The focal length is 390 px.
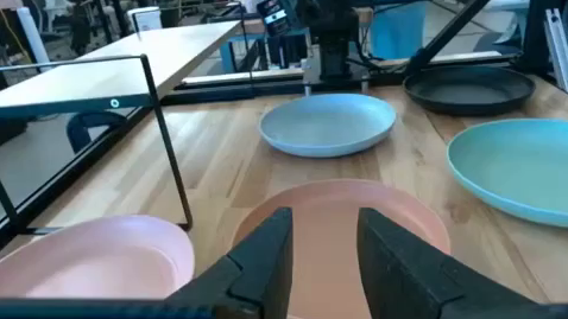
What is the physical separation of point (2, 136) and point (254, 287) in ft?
13.134

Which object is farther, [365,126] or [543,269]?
[365,126]

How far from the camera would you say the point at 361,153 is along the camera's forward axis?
19.90 inches

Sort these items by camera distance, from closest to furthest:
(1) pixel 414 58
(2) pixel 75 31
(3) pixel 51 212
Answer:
(3) pixel 51 212 → (1) pixel 414 58 → (2) pixel 75 31

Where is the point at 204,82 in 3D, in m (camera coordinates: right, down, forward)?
(-0.172, -0.169, 0.845)

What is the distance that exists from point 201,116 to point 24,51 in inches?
174.73

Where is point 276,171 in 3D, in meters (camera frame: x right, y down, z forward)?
(-0.010, 0.015, 0.496)

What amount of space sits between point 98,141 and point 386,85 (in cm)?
51.9

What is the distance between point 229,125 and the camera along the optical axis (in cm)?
65.5

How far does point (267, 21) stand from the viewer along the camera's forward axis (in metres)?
0.580

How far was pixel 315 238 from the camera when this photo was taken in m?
0.369

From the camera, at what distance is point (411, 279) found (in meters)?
0.069

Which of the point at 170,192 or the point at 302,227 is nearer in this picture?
the point at 302,227

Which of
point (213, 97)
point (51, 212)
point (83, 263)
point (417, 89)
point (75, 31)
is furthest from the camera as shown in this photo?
point (75, 31)

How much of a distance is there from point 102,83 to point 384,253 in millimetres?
381

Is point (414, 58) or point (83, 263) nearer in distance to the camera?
point (83, 263)

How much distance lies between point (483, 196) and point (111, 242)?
1.207 feet

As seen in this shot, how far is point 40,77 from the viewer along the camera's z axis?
448 millimetres

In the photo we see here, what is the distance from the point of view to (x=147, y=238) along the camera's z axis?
1.259 feet

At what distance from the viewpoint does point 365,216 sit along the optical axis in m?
0.100

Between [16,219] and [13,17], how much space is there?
4.687 metres

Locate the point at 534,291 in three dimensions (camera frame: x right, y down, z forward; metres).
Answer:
(0.188, 0.099, 0.282)

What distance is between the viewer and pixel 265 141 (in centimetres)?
57.7
